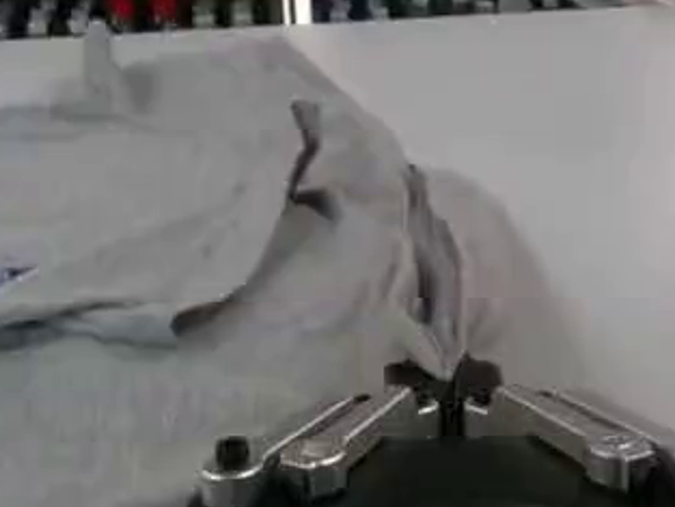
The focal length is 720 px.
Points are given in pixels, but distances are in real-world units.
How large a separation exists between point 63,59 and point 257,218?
1.022ft

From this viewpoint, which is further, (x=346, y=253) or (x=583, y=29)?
(x=583, y=29)

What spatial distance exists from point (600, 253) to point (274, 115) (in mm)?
220

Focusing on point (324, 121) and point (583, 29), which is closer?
point (324, 121)

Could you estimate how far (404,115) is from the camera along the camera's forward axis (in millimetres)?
475

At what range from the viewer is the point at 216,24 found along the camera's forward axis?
1.38m

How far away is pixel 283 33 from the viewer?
24.73 inches

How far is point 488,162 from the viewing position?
16.39 inches

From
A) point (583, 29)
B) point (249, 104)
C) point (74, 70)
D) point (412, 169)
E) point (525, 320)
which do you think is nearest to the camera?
point (525, 320)

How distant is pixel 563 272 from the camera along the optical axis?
325mm

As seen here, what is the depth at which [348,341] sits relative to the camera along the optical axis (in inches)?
10.68

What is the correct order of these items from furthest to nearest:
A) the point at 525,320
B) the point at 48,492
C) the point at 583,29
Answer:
the point at 583,29 → the point at 525,320 → the point at 48,492

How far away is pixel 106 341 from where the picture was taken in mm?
284

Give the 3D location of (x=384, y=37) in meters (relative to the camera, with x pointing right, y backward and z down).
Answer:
(0.042, -0.607, -0.185)

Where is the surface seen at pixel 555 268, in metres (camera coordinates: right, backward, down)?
(0.103, -0.329, 0.007)

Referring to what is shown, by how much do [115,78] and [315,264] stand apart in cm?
25.5

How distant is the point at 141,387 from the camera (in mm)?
263

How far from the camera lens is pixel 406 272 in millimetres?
298

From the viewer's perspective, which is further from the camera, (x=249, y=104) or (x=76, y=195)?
(x=249, y=104)

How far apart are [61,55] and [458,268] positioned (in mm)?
409

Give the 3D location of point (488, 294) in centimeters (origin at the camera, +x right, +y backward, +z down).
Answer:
(6.7, -31.2, 1.8)

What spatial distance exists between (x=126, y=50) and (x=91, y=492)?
43.8cm

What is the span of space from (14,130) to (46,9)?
3.574 feet
